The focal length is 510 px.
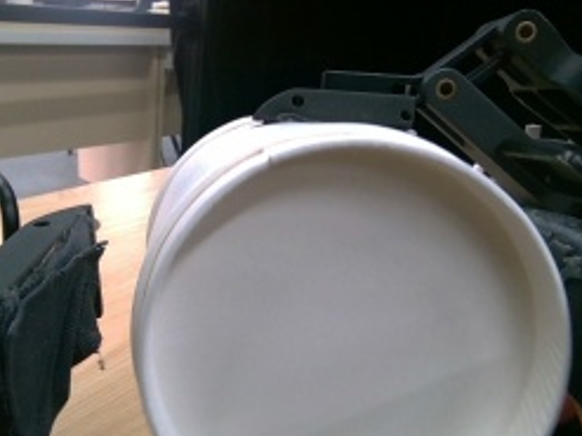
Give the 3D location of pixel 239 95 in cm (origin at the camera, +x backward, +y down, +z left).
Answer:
(-159.5, -38.2, 16.5)

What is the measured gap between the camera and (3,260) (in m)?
0.073

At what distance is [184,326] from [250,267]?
18 millimetres

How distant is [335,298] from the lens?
3.32 inches

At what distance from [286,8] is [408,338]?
146.0 cm

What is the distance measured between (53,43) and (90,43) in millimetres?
120

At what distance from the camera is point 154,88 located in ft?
6.247

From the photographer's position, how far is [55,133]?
5.472 ft

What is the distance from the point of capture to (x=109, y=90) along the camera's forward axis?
1.770 m

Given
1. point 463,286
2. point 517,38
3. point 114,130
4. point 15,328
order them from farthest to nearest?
point 114,130 → point 517,38 → point 463,286 → point 15,328

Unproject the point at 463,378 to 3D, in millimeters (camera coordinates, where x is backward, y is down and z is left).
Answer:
(-87, 27, -28)

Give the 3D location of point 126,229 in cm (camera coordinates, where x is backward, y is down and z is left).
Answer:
(-46.8, 1.1, 15.5)

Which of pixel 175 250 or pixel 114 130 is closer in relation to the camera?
pixel 175 250

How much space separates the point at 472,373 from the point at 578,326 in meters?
0.019

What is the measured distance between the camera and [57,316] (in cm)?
7.6

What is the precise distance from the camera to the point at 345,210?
0.268 feet

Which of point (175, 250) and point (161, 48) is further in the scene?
point (161, 48)

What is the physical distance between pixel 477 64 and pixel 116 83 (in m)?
1.835

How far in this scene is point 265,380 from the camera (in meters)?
0.098

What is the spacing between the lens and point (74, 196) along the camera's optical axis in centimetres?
52.4

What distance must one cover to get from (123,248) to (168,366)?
361 millimetres

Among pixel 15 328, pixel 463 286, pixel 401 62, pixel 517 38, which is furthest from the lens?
pixel 401 62
